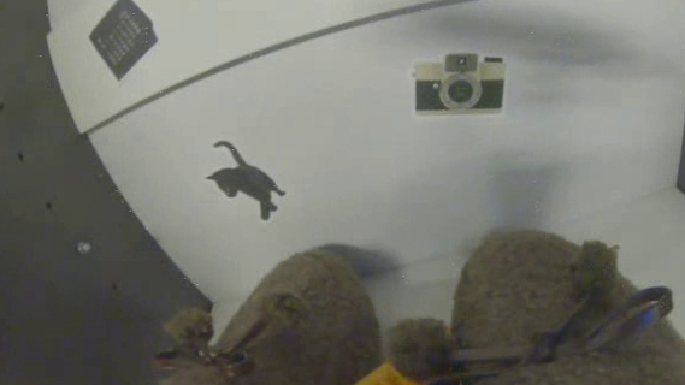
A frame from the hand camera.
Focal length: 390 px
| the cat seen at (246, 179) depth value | 21 cm |
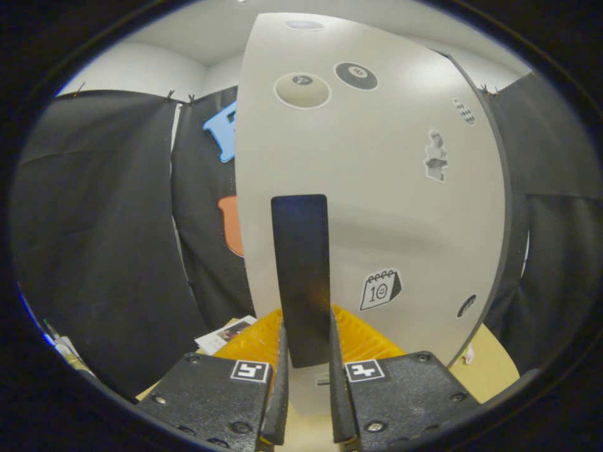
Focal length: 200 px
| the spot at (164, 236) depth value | 80 cm |
